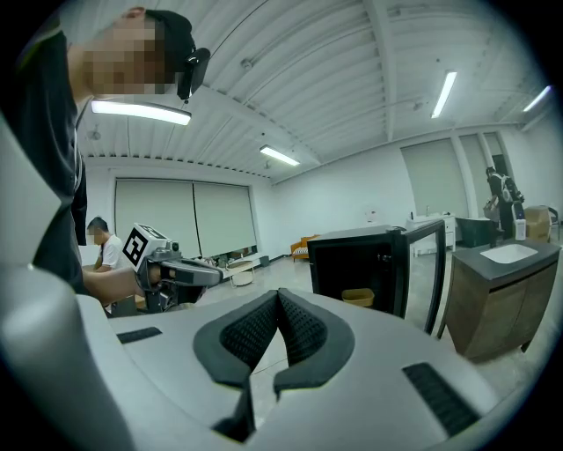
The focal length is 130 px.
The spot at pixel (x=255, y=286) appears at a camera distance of 2.57 m.
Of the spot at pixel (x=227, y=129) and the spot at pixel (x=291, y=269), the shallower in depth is the spot at pixel (x=227, y=129).
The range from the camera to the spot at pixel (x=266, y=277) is 2.98 m.
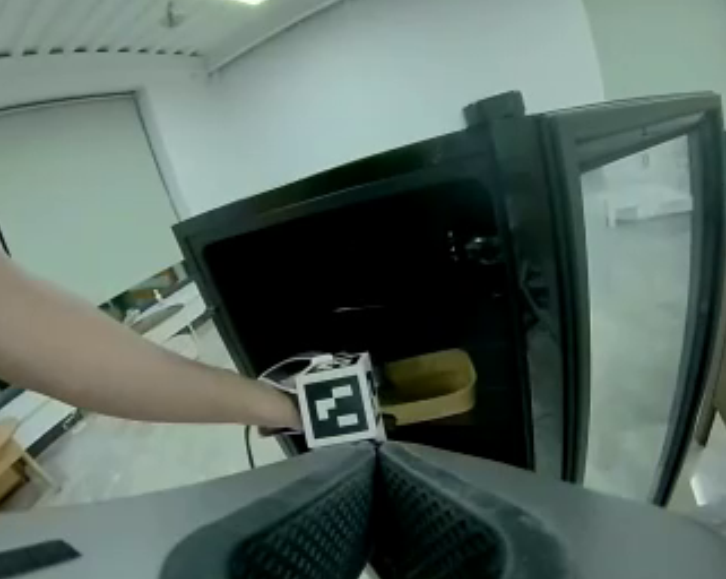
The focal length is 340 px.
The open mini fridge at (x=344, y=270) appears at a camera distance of 0.45 m.
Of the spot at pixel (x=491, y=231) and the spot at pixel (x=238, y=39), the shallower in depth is the spot at pixel (x=491, y=231).
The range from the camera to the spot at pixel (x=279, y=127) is 3.60 m.
